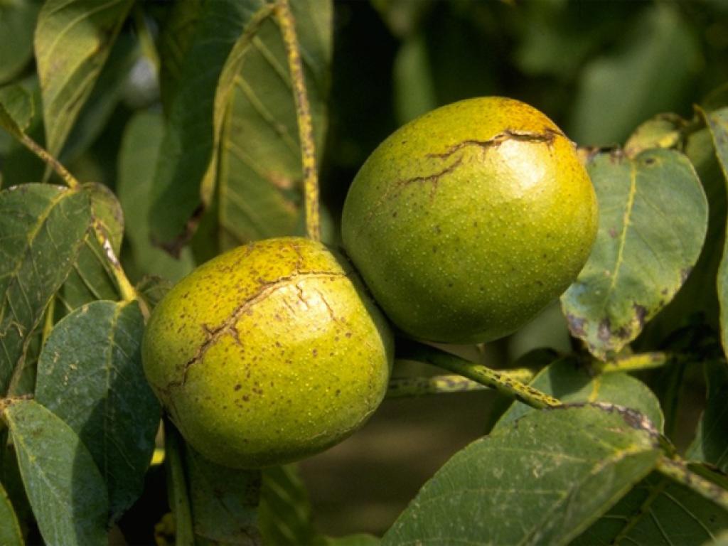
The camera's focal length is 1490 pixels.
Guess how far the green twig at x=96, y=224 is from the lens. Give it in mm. About 326 millimetres.
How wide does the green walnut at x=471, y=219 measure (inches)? About 1.9 inches.
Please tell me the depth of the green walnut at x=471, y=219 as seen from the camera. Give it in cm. About 28.0 centimetres.
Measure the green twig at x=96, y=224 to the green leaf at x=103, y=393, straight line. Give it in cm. About 4.4 centimetres.
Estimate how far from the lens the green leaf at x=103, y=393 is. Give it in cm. About 29.9 centimetres.
